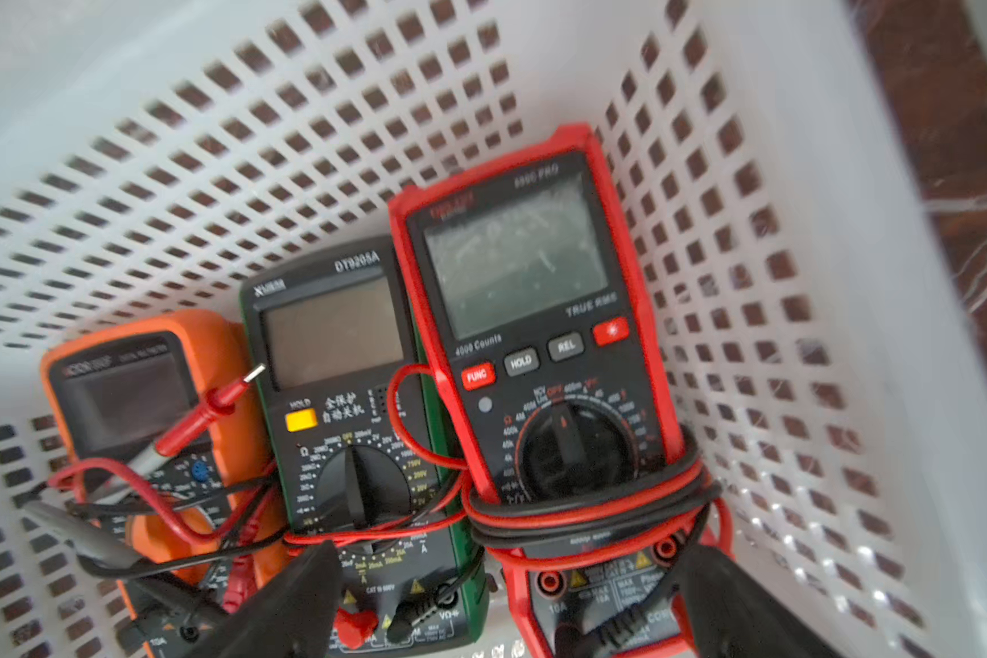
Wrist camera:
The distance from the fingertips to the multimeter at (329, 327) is 12 cm.
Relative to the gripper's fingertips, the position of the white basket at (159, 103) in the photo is higher.
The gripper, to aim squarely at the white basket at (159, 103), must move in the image up.
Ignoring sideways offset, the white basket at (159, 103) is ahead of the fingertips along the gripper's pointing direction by 6 cm.
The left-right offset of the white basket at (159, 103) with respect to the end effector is 10 cm to the left.
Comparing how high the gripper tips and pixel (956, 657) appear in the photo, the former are higher.
